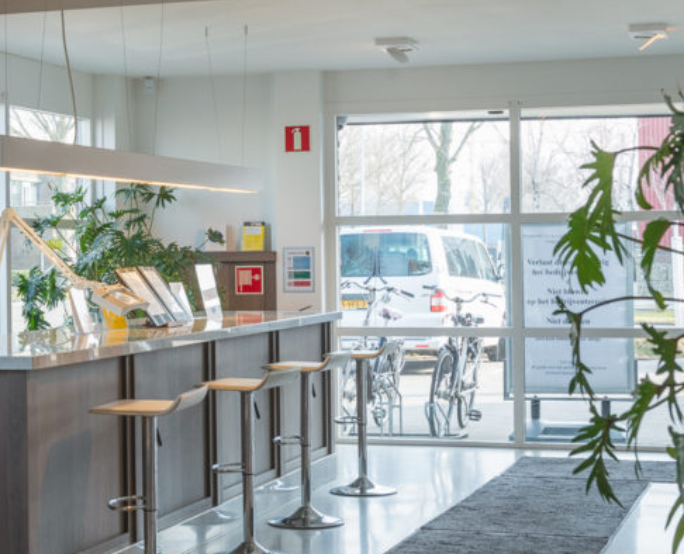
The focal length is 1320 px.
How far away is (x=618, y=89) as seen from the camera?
9.78 m

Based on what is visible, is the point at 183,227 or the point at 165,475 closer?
the point at 165,475

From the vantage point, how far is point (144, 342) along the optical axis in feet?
19.2

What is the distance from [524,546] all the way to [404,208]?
4.17 meters

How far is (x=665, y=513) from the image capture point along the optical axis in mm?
7380

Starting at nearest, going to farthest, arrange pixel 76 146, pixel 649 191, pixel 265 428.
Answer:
1. pixel 76 146
2. pixel 265 428
3. pixel 649 191

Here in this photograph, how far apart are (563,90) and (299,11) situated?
294 centimetres

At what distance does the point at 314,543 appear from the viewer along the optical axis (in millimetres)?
6630

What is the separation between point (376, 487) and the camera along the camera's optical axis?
26.8 feet

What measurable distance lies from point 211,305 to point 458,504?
1.87 meters

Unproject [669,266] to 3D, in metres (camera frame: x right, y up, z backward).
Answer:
(2.43, 0.08, -10.06)

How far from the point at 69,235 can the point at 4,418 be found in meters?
4.97

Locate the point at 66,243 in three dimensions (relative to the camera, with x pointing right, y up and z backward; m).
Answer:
(-2.06, 0.25, -9.84)

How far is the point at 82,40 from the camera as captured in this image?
8.45 meters

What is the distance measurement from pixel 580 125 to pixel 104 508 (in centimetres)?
560

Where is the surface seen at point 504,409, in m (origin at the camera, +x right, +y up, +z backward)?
(1.21, -0.99, -10.11)

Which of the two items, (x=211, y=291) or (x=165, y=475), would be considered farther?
(x=211, y=291)

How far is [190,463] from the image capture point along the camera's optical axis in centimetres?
658

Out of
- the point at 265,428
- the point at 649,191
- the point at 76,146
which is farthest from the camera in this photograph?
the point at 649,191

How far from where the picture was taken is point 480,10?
7.69 metres

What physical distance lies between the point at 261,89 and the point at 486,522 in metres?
4.42

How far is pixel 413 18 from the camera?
26.0ft

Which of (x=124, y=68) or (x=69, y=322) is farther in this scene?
(x=124, y=68)
